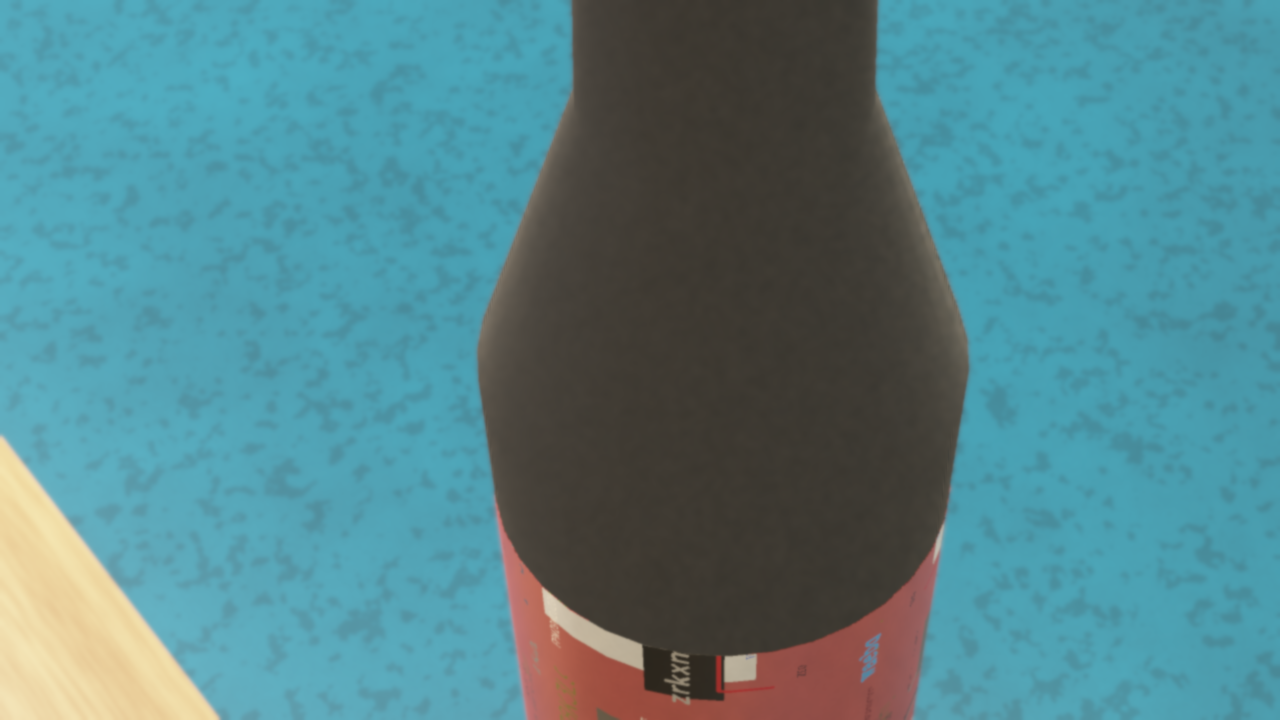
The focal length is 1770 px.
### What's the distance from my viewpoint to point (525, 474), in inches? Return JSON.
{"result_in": 8.1}

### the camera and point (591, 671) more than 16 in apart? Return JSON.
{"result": false}

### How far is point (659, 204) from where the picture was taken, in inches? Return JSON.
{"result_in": 7.0}

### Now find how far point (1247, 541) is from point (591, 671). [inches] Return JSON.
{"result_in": 7.4}

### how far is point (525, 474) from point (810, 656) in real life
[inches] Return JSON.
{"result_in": 1.7}

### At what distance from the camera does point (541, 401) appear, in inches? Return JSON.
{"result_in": 7.8}

